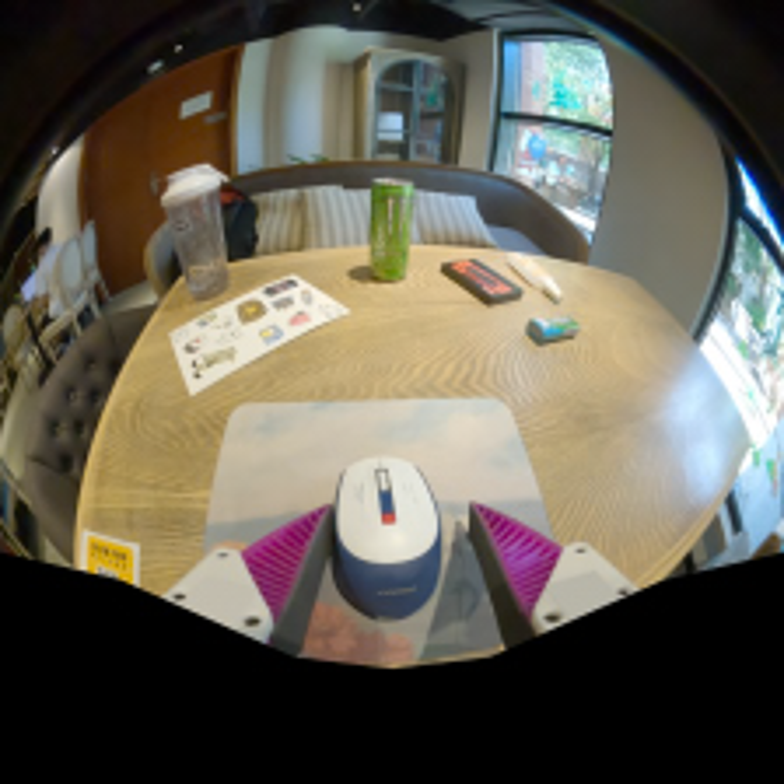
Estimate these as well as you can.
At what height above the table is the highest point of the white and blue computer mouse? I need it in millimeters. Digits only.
46
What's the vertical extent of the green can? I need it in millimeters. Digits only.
143
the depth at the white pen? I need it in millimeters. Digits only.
477
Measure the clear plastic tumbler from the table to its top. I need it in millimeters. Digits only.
201
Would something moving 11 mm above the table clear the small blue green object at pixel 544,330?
no
